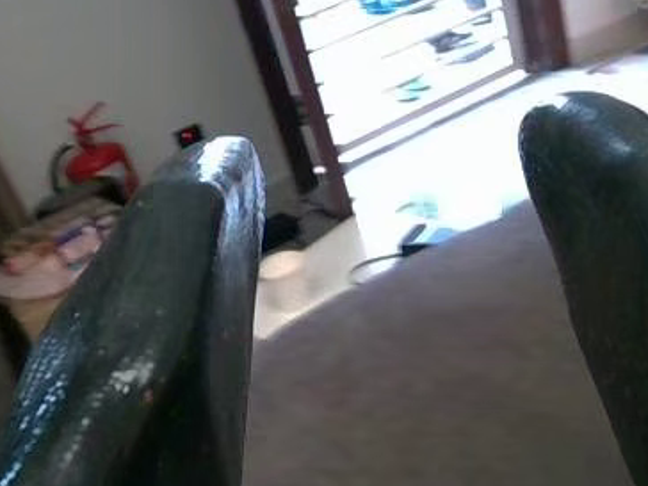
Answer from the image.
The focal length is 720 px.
1. Compare pixel x=202, y=301 with pixel x=529, y=164: which one is closer to the camera?
Options: pixel x=529, y=164 | pixel x=202, y=301
pixel x=202, y=301
2. Work out how far pixel x=205, y=198 is from the camera's viewpoint.
Options: 13 centimeters | 7 centimeters
7 centimeters
3. Quick one: pixel x=118, y=228 or pixel x=339, y=453, which is farther out from the camera?
Options: pixel x=118, y=228 | pixel x=339, y=453
pixel x=339, y=453
4. depth of pixel x=200, y=275
Options: 4 centimeters | 6 centimeters | 3 centimeters | 2 centimeters
6 centimeters
5. Tell me how far into the scene pixel x=29, y=371 sits, measured from the camera.
Options: 6 centimeters | 3 centimeters
6 centimeters
